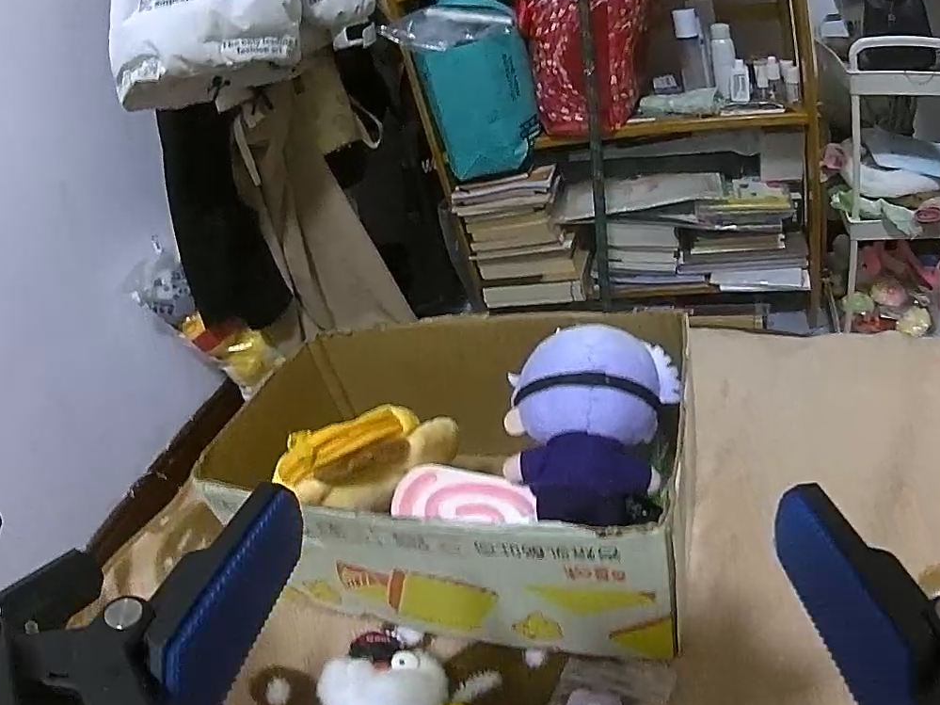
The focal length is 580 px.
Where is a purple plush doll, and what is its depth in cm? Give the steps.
Location: (591, 389)
Edge pixels: (509, 412), (655, 435)
Size in the image = √((655 − 509)² + (435 − 412)²) = 148 px
True size ≈ 6.9 cm
Distance from the camera = focal length × true size / size in the image = 580 × 6.9 / 148 = 27.0 cm
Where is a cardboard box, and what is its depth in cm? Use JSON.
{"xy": [549, 584], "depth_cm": 21.9}
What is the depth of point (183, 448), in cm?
112.2
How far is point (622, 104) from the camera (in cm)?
92.9
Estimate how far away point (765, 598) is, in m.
0.262
